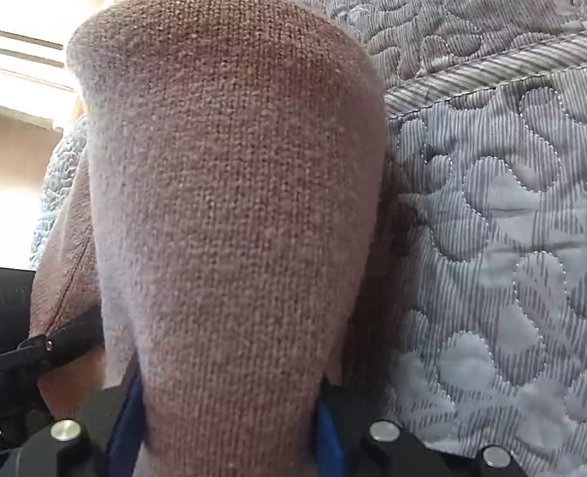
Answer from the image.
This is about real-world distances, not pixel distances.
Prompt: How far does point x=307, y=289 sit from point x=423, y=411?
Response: 7.6 cm

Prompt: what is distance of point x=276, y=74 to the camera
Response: 9.8 cm

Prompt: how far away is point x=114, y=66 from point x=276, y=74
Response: 4.6 cm

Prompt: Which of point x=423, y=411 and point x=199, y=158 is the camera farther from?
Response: Point x=423, y=411

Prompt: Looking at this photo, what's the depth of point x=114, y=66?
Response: 9.5 cm

